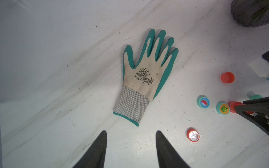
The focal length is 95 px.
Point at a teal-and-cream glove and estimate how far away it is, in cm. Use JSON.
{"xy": [145, 75], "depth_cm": 23.7}
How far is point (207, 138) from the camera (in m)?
0.228
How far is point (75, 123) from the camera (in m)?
0.244
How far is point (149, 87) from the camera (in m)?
0.233
